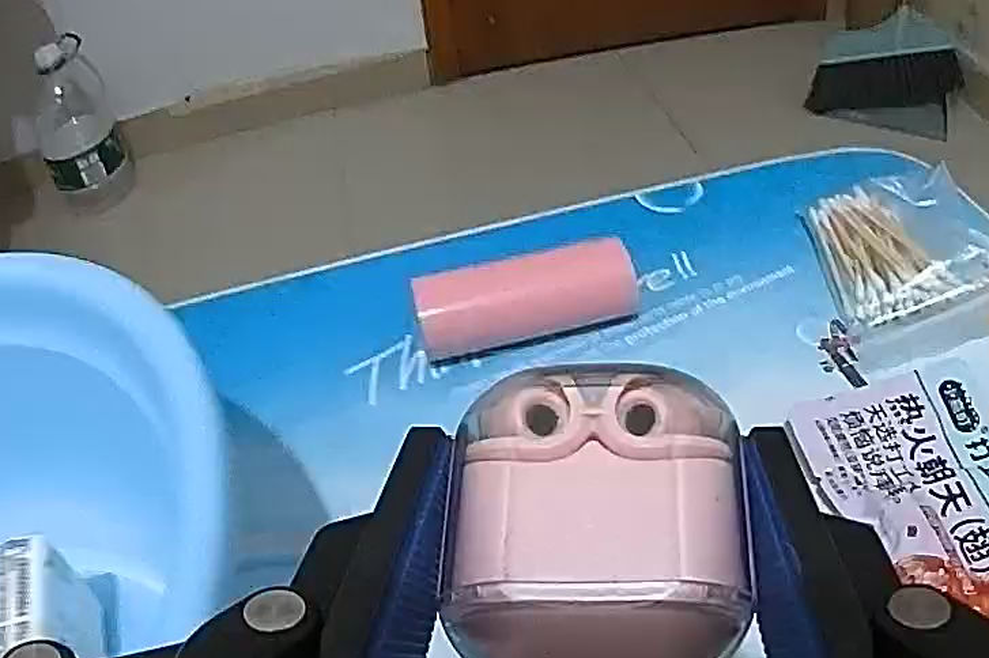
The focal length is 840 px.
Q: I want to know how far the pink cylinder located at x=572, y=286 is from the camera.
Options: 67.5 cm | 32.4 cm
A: 32.4 cm
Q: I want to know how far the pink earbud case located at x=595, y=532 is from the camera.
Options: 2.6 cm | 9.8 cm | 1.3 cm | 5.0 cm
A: 9.8 cm
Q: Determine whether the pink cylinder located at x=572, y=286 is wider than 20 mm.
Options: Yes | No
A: Yes
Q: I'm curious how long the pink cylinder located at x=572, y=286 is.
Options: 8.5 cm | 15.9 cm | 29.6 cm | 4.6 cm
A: 8.5 cm
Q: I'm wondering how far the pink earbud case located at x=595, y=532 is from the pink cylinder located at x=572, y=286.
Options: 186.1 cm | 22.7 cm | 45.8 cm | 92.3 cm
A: 22.7 cm
